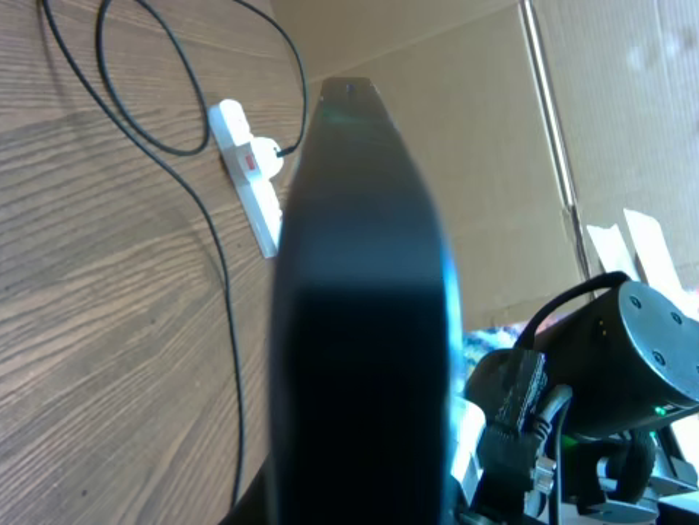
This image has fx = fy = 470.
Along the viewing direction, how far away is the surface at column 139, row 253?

Depth: 415 mm.

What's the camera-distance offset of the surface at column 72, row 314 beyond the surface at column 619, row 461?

93 mm.

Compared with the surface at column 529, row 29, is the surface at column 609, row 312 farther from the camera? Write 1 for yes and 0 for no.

0

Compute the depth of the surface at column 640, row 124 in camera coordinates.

Roughly 852 mm.

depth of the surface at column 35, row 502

That's 282 mm.

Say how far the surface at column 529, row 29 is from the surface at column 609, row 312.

796 mm

